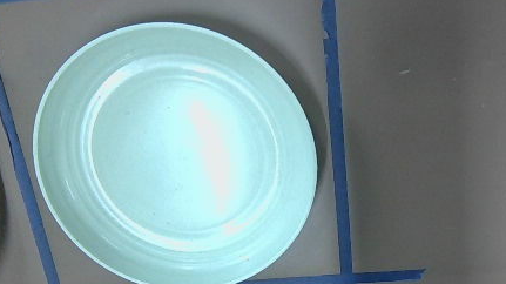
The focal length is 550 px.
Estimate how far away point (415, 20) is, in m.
0.372
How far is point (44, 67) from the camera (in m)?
0.384
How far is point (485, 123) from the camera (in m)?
0.397
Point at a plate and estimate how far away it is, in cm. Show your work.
Pixel: (176, 154)
Edges: (72, 55), (277, 259)
Size in the image = √((277 − 72)² + (259 − 55)²) = 289 px
Physical size ≈ 19.7 cm
Distance from the camera = focal length × physical size ÷ size in the image = 550 × 19.7 ÷ 289 = 37.5 cm
